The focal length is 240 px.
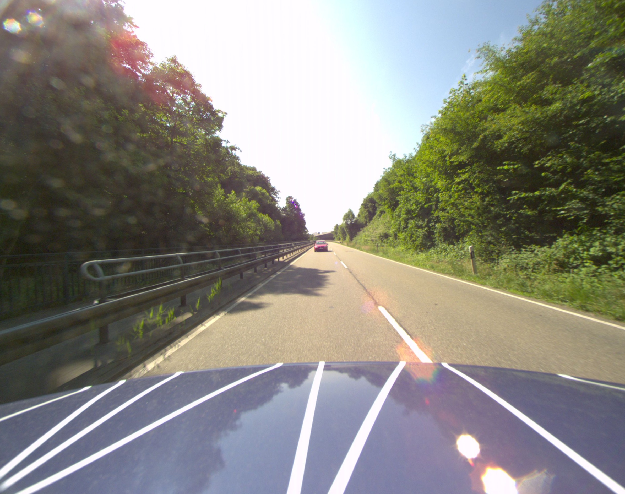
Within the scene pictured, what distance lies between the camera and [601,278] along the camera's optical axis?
561cm

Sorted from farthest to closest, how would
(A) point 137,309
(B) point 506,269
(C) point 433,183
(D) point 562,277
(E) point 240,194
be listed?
1. (E) point 240,194
2. (C) point 433,183
3. (B) point 506,269
4. (D) point 562,277
5. (A) point 137,309

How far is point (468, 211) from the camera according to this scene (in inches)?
437

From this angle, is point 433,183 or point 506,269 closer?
point 506,269

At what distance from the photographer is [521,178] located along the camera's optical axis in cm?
768

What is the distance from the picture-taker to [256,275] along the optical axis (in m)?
11.4

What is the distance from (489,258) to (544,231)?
209cm

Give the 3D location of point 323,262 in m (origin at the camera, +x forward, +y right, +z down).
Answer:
(17.15, 0.88, 1.15)

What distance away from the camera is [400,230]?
65.1 feet

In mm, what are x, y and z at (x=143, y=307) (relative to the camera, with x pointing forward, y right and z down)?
(3987, -2692, 972)

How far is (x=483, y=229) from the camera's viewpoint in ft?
33.9

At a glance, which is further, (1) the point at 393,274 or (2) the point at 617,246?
(1) the point at 393,274

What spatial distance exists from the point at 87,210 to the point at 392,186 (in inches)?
758

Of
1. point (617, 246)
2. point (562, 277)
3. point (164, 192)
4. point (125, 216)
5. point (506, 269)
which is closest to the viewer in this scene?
point (617, 246)

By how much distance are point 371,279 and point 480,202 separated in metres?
5.57

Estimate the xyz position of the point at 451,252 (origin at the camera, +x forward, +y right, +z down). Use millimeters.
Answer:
(12588, 7586, 310)

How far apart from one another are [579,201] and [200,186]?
19.5 metres

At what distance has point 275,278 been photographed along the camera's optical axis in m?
10.8

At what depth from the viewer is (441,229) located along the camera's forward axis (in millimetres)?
13644

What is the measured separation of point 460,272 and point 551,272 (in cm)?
263

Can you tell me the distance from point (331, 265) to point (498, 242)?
29.4 feet

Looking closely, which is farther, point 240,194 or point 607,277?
point 240,194

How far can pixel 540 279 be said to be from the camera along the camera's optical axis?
6499 millimetres
